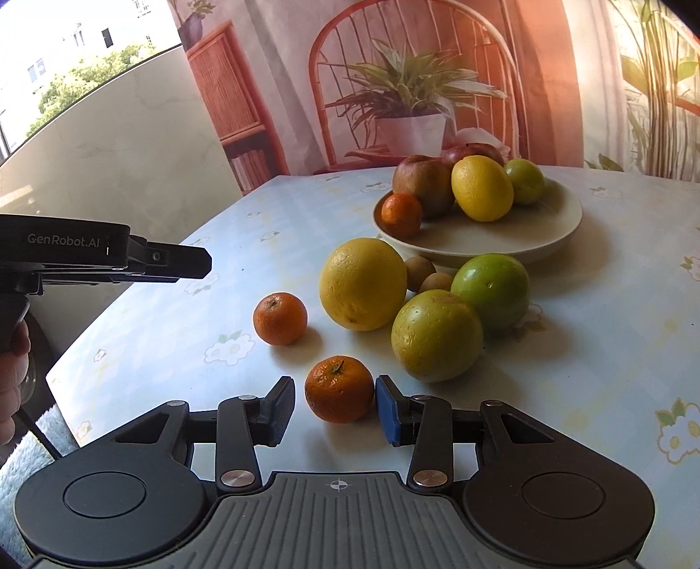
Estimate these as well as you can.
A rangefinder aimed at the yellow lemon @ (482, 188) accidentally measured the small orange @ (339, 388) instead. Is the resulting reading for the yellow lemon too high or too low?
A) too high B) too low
B
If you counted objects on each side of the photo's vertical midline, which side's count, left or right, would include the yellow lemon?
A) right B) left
A
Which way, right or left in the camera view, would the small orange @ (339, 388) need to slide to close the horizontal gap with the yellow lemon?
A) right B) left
A
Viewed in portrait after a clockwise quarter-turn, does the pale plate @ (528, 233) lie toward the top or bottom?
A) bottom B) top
A
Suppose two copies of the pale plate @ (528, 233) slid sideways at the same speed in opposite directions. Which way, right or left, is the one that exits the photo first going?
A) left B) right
B
